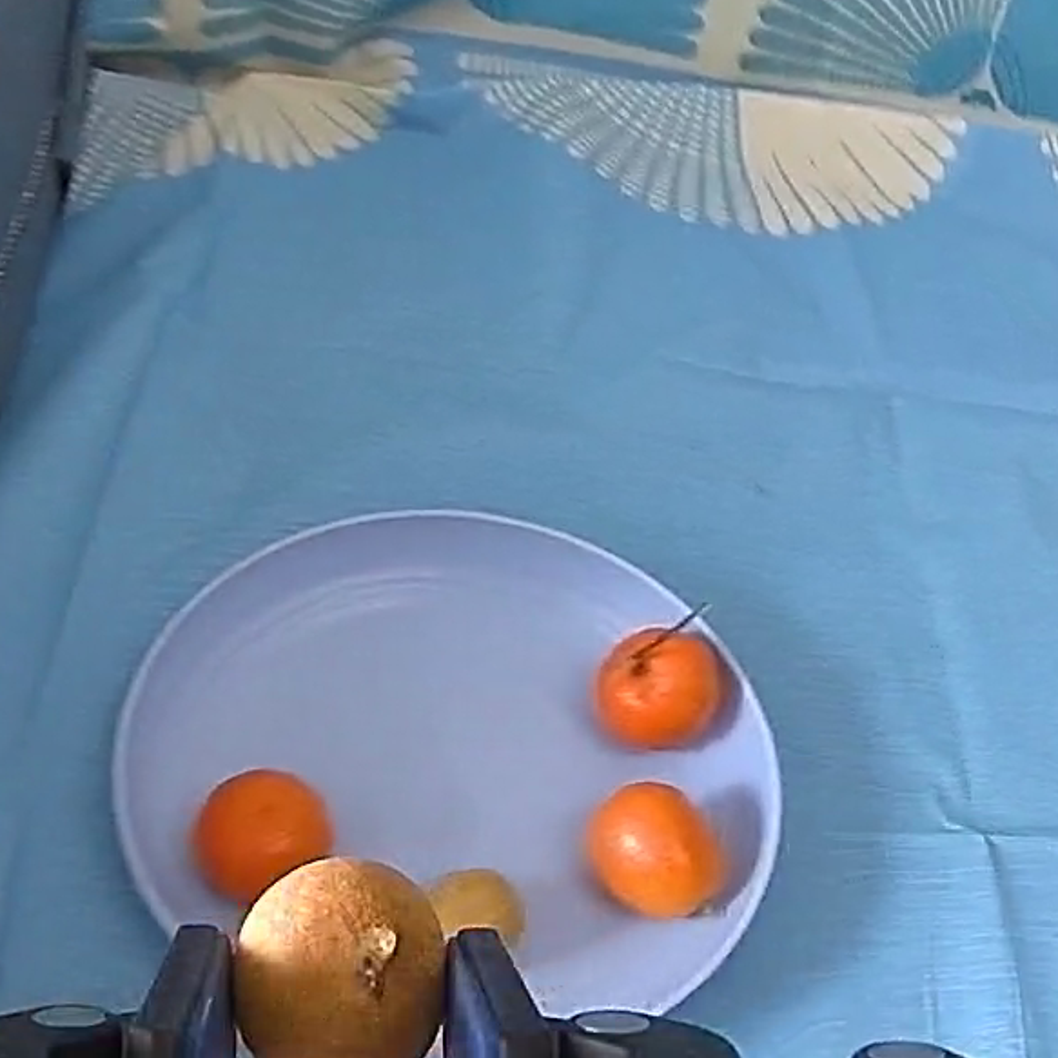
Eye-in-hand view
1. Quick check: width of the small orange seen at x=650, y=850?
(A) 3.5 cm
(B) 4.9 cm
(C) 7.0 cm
A
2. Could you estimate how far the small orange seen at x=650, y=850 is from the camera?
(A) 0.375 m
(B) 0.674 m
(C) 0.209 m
A
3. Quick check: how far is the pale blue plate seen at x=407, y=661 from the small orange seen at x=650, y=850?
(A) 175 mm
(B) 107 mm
B
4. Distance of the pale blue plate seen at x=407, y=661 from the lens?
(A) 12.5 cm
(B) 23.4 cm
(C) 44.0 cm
C
